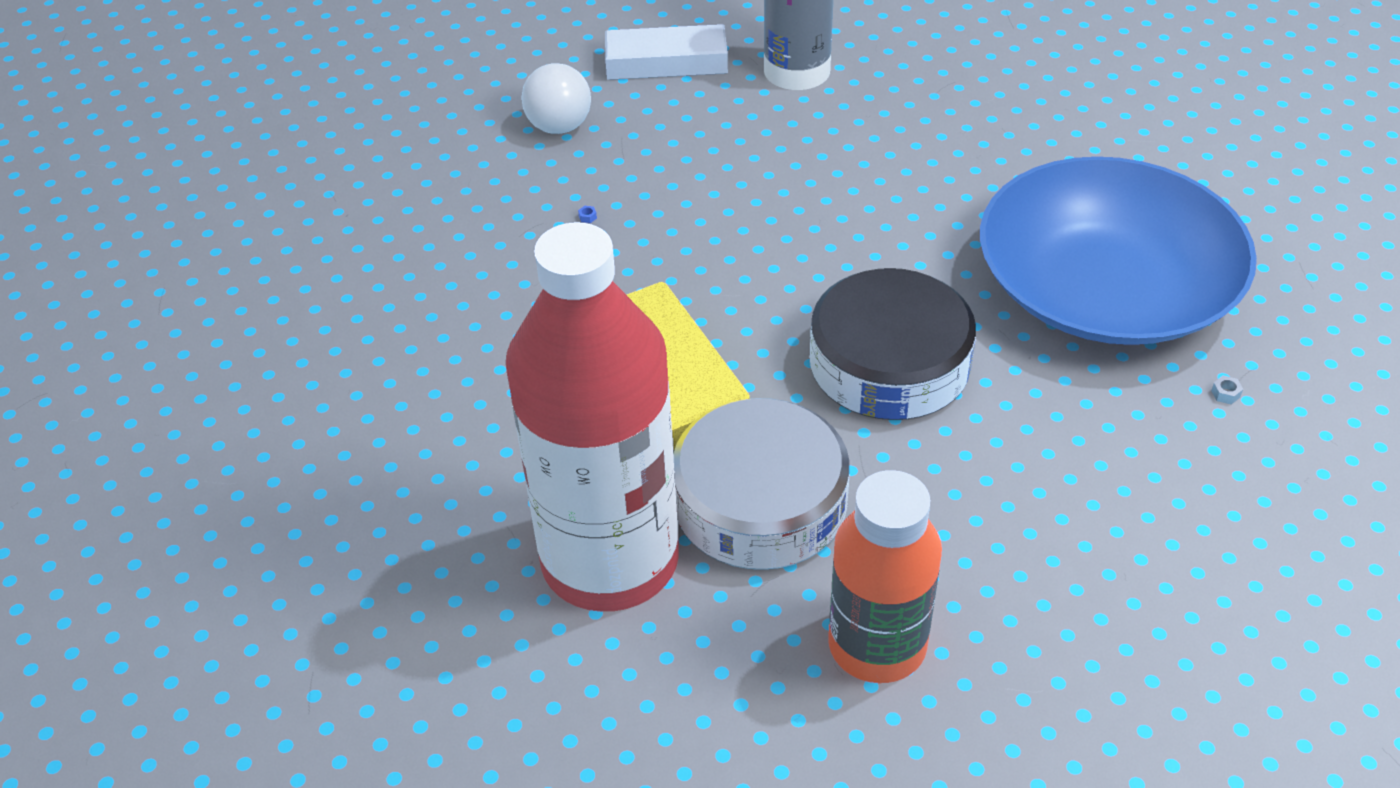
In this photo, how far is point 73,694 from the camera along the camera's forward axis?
68.5 cm

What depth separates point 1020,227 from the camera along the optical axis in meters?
0.860

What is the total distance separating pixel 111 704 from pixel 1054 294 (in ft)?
1.714

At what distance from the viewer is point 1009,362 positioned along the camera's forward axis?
31.84 inches

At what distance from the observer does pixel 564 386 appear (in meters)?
0.603

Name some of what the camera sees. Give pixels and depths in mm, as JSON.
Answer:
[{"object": "bowl", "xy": [1117, 249], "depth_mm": 860}, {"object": "can", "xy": [892, 343], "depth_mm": 772}]

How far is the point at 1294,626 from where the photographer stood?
692mm

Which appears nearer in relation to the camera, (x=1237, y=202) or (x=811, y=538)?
(x=811, y=538)

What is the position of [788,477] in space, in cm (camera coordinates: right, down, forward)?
(4.2, 3.9, 71.4)

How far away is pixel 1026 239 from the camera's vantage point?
85.9 centimetres

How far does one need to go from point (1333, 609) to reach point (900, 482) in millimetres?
231

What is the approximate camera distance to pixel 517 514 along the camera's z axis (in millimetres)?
748

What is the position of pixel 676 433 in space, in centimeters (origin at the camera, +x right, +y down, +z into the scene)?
(-1.2, 2.0, 75.5)

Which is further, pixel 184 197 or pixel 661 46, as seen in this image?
pixel 661 46

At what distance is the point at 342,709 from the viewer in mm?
676

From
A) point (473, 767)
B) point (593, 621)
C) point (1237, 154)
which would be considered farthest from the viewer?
point (1237, 154)

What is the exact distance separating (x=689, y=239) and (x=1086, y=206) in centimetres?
22.9

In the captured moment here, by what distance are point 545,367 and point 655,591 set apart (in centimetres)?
15.4
